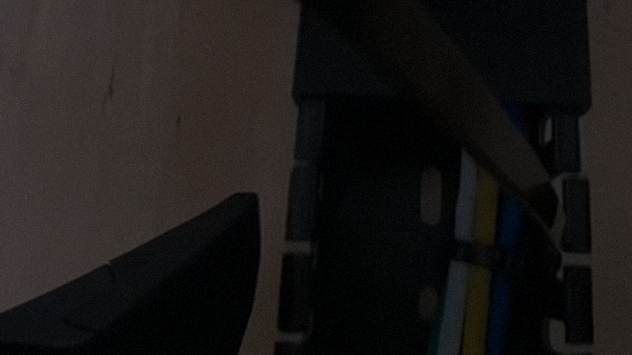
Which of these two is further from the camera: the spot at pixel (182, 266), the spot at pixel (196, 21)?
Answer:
The spot at pixel (196, 21)
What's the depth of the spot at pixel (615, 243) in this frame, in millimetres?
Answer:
128 mm
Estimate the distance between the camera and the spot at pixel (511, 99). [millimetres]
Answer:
87 mm
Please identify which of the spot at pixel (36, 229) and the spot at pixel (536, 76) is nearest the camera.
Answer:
The spot at pixel (536, 76)
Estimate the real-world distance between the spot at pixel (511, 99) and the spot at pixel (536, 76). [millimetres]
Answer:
6 mm
